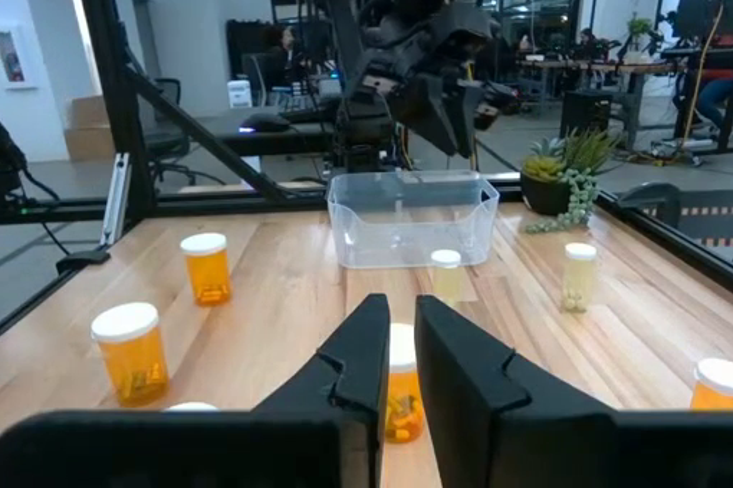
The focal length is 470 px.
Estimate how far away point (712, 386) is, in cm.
25.9
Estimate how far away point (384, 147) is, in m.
0.731
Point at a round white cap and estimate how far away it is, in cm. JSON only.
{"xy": [720, 373], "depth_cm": 26.2}
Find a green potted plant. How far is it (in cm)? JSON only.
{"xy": [587, 148], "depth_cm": 65.2}
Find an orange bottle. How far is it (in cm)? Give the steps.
Location: (203, 249)
Opposite edges: (203, 235), (209, 305)
Apparent size = sqrt((209 - 203)^2 + (305 - 235)^2) = 70 px
Physical size ≈ 7.3 cm
Depth = focal length * physical size / apparent size = 470 * 7.3 / 70 = 49.0 cm
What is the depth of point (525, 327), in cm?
42.0
